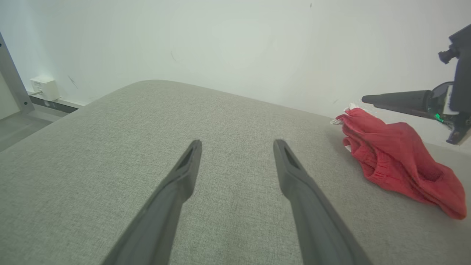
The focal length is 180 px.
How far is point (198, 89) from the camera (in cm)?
45.7
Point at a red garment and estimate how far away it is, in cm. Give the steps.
Location: (399, 166)
Edge pixels: (391, 190), (416, 132)
Apparent size = √((416 − 391)² + (190 − 132)²) = 63 px
Real size ≈ 8.5 cm
Distance = focal length × real size ÷ apparent size = 180 × 8.5 ÷ 63 = 24.3 cm
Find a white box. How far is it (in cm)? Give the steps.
Location: (43, 83)
Edge pixels: (41, 75), (49, 101)
Apparent size = √((49 − 41)² + (101 − 75)²) = 27 px
Real size ≈ 11.4 cm
Distance = focal length × real size ÷ apparent size = 180 × 11.4 ÷ 27 = 76.0 cm
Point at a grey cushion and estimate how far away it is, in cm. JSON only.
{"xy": [84, 170], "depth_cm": 20.9}
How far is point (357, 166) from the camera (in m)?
0.285
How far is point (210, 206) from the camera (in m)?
0.195
